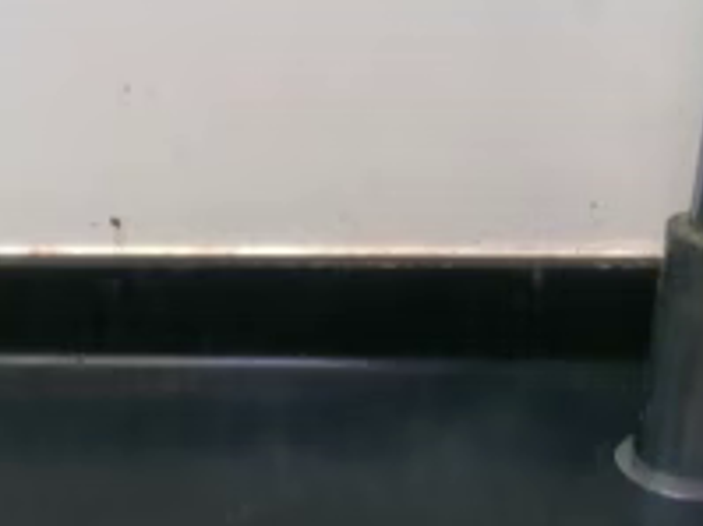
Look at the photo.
### Quick one: depth of the spot at pixel column 220, row 12? No need to be exact.
Close to 46 cm.

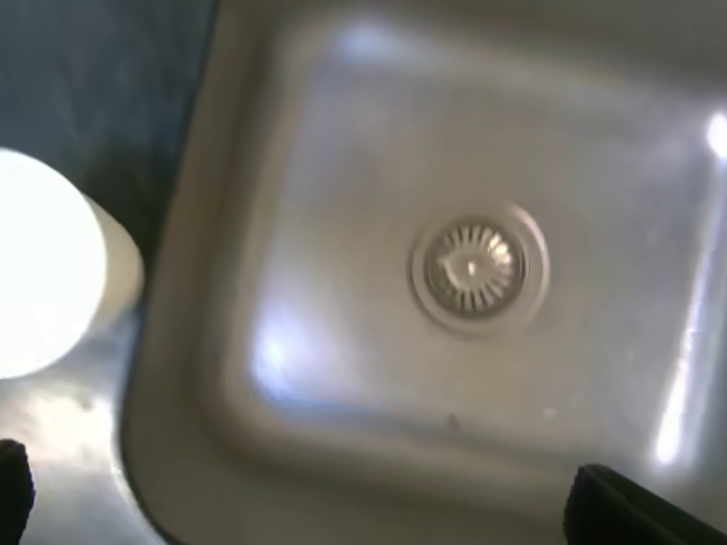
### Quick one: depth of the spot at pixel column 12, row 537? No need to be exact.
Close to 8 cm.

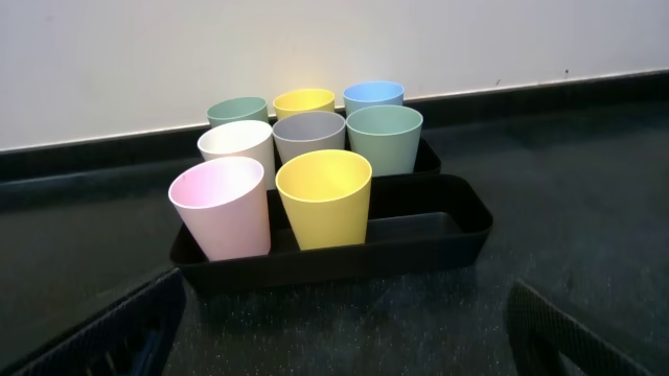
### Quick one: depth of the spot at pixel column 522, row 204? No need to be exact.
Close to 34 cm.

